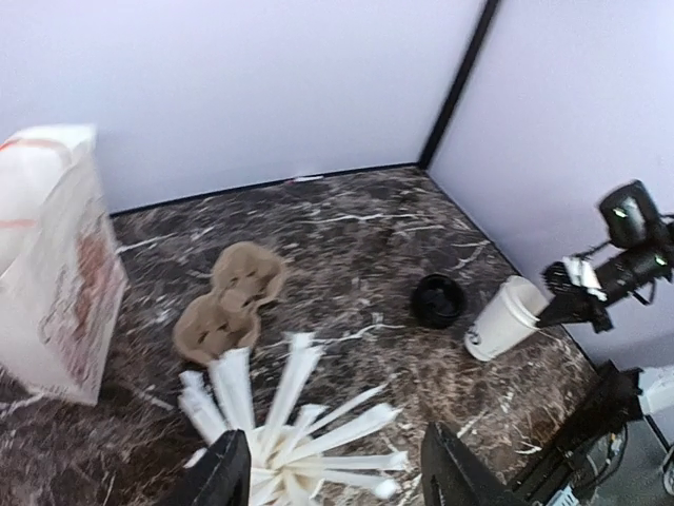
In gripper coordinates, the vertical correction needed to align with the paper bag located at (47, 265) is 0.03 m down.
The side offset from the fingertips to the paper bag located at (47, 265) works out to 0.26 m left.
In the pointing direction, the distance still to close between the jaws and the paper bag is 0.17 m.
